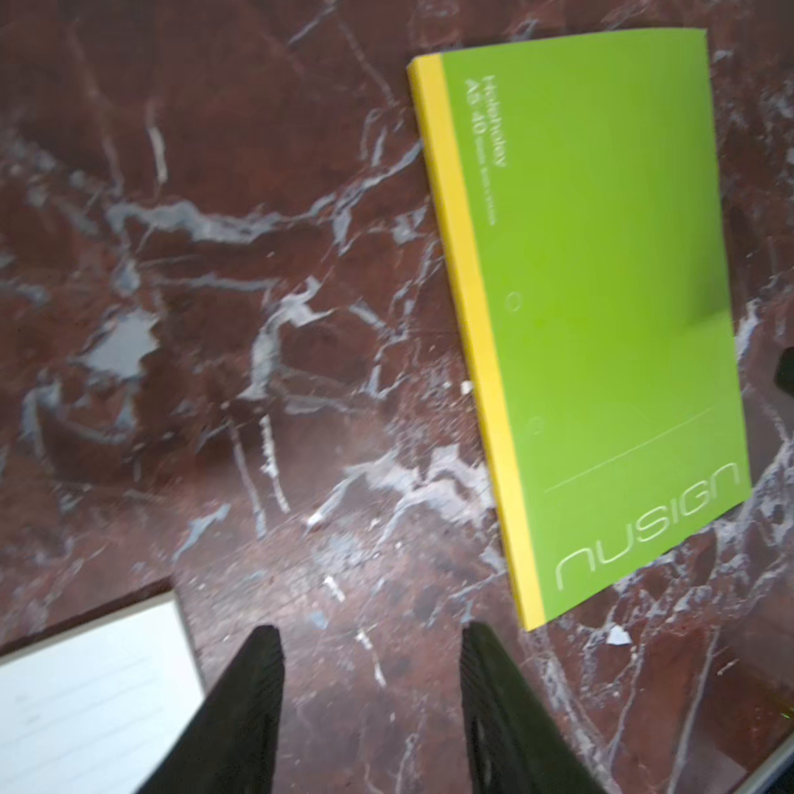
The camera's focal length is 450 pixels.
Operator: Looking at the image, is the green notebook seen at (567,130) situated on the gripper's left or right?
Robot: Hmm, right.
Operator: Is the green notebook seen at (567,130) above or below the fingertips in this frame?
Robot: In the frame, the green notebook seen at (567,130) is above the fingertips.
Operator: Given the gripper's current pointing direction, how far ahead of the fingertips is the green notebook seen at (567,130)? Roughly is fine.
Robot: 14 cm or so.
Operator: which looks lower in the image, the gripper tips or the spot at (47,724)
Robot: The spot at (47,724) is lower in the image.
